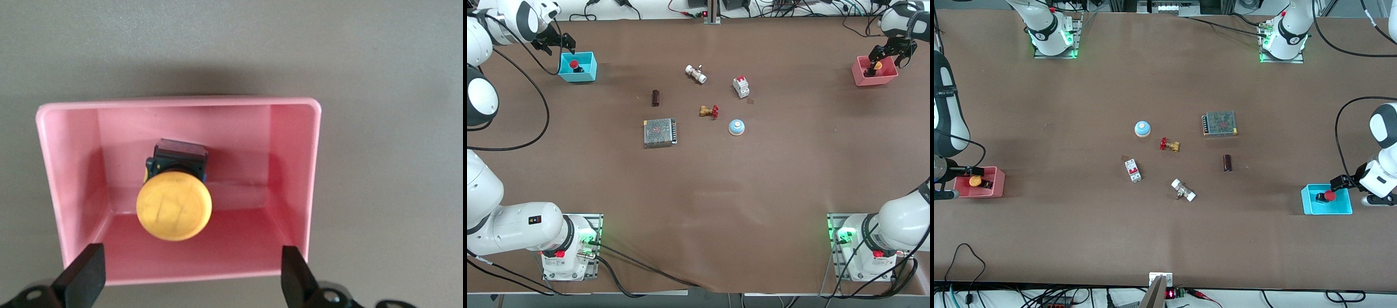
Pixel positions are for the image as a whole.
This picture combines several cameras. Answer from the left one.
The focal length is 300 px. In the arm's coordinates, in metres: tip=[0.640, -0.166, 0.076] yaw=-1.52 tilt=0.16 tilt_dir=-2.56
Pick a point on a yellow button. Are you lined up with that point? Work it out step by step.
Yellow button: pixel (173, 206)
Spot straight below the gripper: (192, 193)
Gap right in the image: about -0.010 m
Gap up in the image: about 0.031 m (as if seen from straight overhead; perspective puts the point's pixel below the landing spot)
Image right, in the arm's axes = (cos(yaw), sin(yaw)) = (cos(-1.52), sin(-1.52)) = (0.051, -0.999)
Image up, in the arm's axes = (-sin(yaw), cos(yaw)) = (0.999, 0.051)
Move = gap right * image right + gap up * image up = -0.010 * (0.051, -0.999) + 0.031 * (0.999, 0.051) = (0.030, 0.012) m
Goal = tip + move = (0.640, -0.166) + (0.030, 0.012) = (0.670, -0.154) m
Distance to move = sqrt(0.030^2 + 0.012^2) = 0.032 m
Lined up (within 0.02 m)? 0.032 >= 0.02, so no
